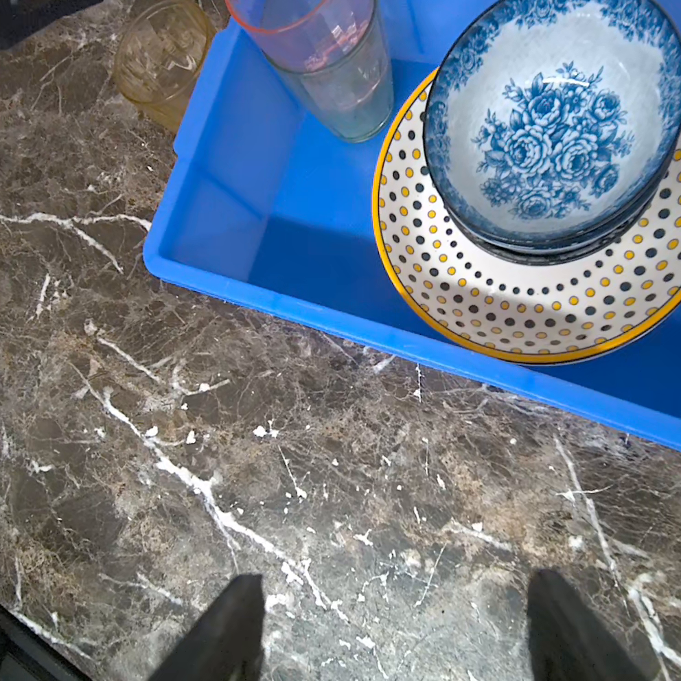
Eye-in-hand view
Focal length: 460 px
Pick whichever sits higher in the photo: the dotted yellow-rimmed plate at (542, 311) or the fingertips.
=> the dotted yellow-rimmed plate at (542, 311)
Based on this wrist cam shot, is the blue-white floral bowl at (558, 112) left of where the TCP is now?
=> no
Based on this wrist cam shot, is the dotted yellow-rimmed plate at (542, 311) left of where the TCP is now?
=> no
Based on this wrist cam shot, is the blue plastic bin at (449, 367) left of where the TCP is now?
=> no
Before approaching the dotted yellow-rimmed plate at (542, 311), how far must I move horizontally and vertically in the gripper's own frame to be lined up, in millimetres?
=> 94 mm to the right, then 30 mm down
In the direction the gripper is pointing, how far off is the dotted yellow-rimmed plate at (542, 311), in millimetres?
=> 200 mm
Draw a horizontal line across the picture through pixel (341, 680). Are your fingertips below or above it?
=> above
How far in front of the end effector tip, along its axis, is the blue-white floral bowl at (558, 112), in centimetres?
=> 21.8 cm
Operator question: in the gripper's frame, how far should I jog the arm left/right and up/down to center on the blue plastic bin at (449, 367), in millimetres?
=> 30 mm to the right, then 33 mm down
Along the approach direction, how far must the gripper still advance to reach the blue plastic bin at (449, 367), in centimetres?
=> 14.2 cm
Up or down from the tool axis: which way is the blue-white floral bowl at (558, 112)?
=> up
